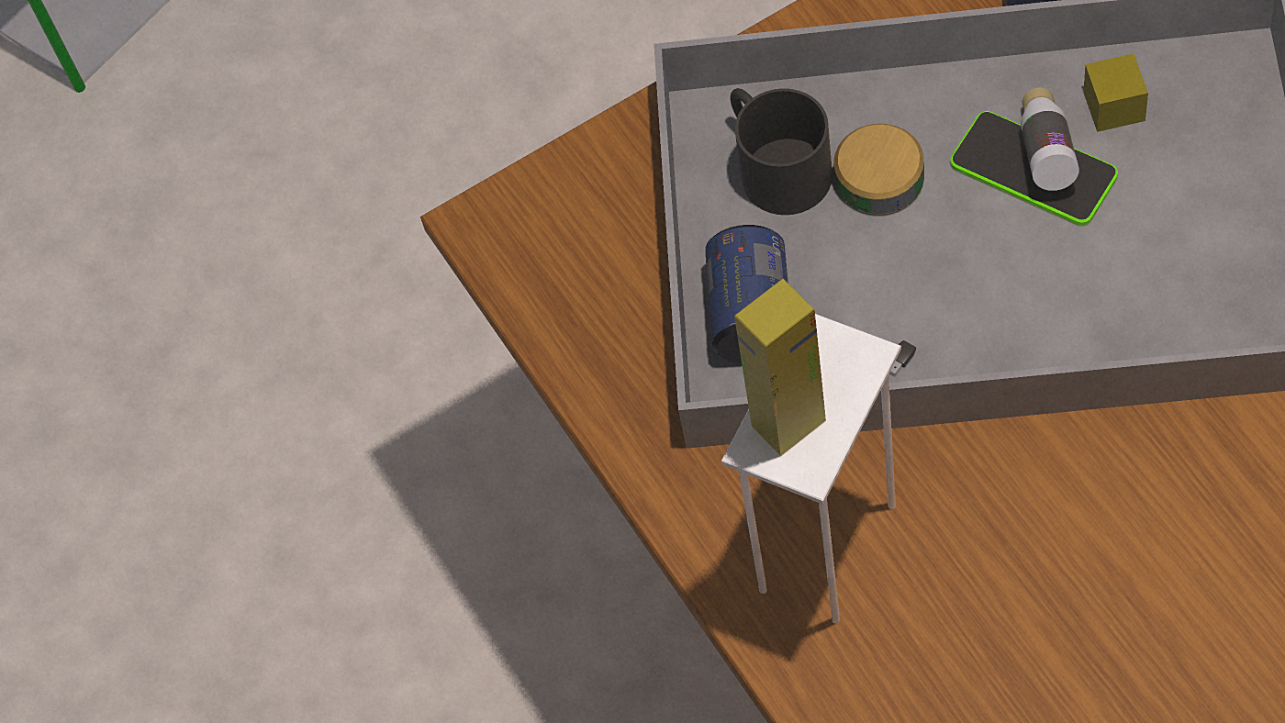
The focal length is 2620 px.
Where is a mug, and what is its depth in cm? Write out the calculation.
Position in the image: (782, 150)
Opposite edges: (776, 89), (793, 214)
Size in pixels = √((793 − 776)² + (214 − 89)²) = 126 px
Physical size ≈ 11.8 cm
Depth = focal length × physical size / size in pixels = 2620 × 11.8 / 126 = 245.4 cm
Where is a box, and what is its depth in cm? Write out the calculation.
Position in the image: (781, 366)
Opposite edges: (744, 373), (819, 361)
Size in pixels = √((819 − 744)² + (373 − 361)²) = 76 px
Physical size ≈ 5.8 cm
Depth = focal length × physical size / size in pixels = 2620 × 5.8 / 76 = 199.9 cm
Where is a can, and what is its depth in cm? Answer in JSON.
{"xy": [740, 278], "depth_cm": 237.6}
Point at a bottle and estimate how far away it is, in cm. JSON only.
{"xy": [1047, 141], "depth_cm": 242.0}
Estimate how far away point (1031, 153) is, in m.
2.429
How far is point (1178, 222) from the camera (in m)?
2.439
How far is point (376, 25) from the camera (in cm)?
346.3
